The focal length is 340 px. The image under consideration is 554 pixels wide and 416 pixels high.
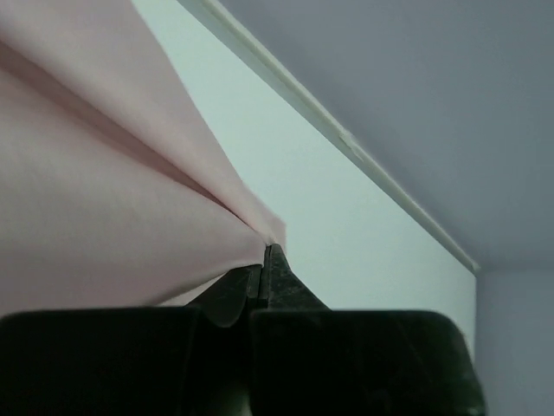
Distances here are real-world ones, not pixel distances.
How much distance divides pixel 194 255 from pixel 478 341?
2.346ft

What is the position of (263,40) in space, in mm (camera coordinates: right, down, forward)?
(-14, -147, 287)

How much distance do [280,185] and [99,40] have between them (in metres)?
0.157

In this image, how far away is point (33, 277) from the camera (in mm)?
152

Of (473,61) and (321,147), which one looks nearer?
(473,61)

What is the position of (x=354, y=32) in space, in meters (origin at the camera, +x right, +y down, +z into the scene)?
(0.059, -0.142, 0.265)

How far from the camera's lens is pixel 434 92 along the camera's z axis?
11.97 inches

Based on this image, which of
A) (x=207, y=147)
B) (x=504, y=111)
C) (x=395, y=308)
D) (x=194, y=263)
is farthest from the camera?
(x=395, y=308)

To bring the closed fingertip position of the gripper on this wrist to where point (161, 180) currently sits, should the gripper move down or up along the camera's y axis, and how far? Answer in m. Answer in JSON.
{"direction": "up", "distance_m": 0.035}

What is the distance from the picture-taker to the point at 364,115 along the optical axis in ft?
1.165

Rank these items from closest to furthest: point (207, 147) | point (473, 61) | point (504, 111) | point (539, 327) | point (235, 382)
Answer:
point (235, 382), point (207, 147), point (473, 61), point (504, 111), point (539, 327)

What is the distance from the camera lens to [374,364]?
0.100 ft

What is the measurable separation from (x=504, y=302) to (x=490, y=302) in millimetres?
25

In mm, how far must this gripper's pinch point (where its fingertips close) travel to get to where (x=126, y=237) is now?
81

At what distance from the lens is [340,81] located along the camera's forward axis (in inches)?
12.44

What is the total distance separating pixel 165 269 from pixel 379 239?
275mm

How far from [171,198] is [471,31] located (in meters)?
0.241

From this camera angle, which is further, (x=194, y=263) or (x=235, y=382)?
(x=194, y=263)

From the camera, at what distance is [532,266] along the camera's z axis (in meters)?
0.658

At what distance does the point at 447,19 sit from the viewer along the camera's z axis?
0.239 m

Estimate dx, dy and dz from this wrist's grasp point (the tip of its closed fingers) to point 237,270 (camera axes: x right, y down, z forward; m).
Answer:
(-0.008, 0.002, -0.041)

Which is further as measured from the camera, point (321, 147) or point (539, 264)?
point (539, 264)

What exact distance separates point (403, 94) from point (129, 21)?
0.773ft

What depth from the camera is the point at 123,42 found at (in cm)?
18.8

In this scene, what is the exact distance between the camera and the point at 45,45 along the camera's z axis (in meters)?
0.152

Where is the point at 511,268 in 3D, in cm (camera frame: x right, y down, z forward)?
(48.1, 11.5, 69.6)

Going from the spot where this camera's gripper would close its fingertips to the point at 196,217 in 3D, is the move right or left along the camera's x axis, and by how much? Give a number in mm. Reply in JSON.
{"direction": "left", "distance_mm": 44}
